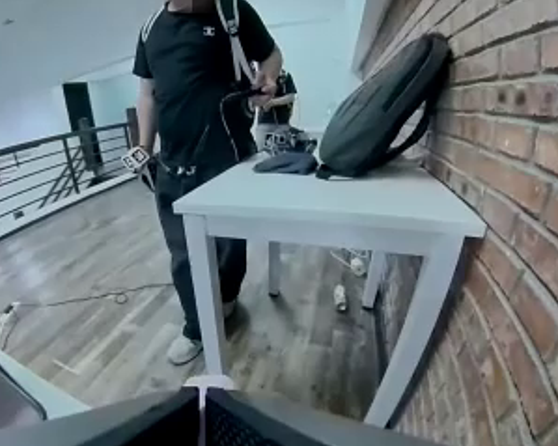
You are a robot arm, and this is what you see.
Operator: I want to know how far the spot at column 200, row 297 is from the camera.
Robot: 67.1 centimeters
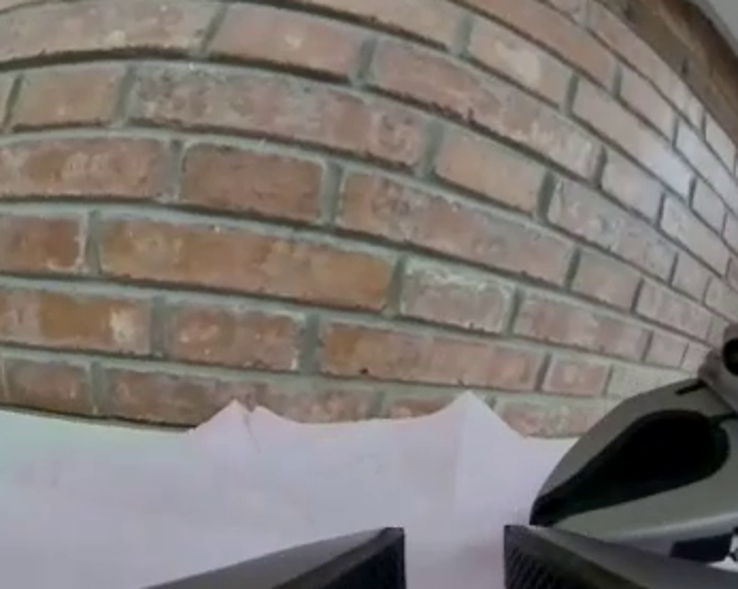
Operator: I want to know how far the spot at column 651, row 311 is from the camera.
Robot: 30.3 centimeters
